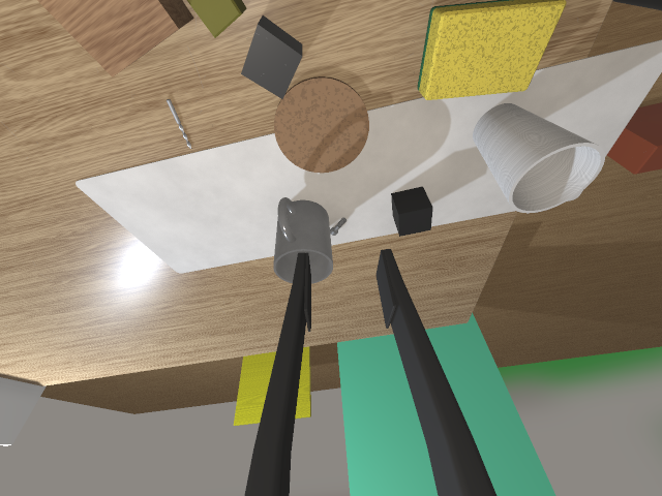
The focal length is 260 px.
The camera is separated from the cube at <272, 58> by 20.7 cm.
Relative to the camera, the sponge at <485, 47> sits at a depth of 21.7 cm.
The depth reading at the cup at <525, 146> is 22.8 cm.
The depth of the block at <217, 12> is 19.1 cm.
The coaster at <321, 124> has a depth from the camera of 28.0 cm.
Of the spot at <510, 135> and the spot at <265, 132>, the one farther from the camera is the spot at <265, 132>.
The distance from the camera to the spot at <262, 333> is 68.8 cm.
